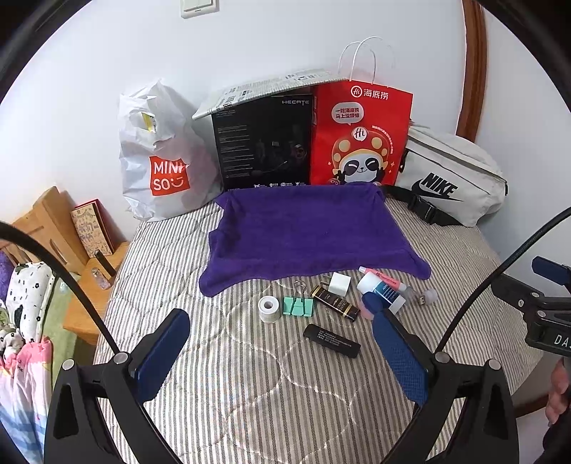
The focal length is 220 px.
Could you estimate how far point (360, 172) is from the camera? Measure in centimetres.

In this image, the depth of point (360, 172) is roughly 48cm.

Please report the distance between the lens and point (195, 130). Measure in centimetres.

Point (195, 130) appears at a camera distance of 41cm.

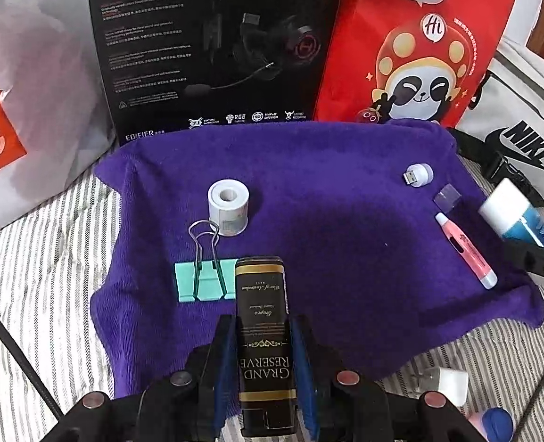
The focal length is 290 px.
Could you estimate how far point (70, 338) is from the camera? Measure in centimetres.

In this image, the depth of point (70, 338) is roughly 15cm.

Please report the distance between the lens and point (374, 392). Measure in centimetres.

Point (374, 392) appears at a camera distance of 7cm.

